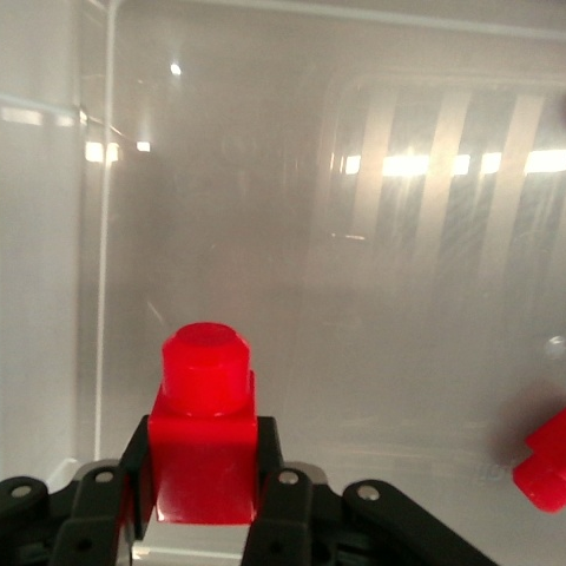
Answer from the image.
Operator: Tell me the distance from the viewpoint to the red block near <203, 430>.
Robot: 13.4 cm.
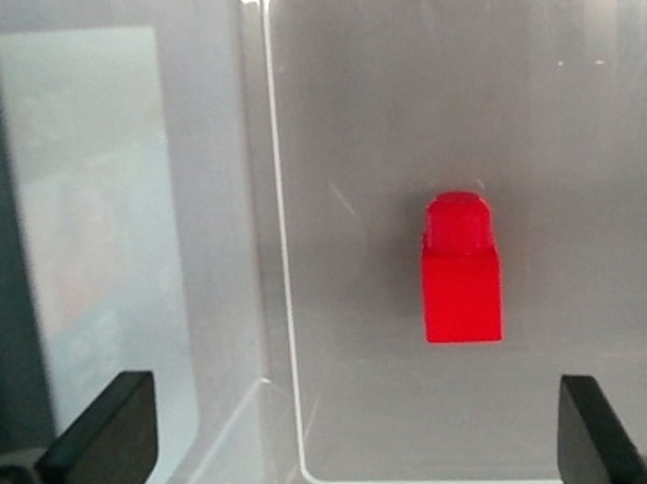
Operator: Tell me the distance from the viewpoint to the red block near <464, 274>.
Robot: 26.6 cm.
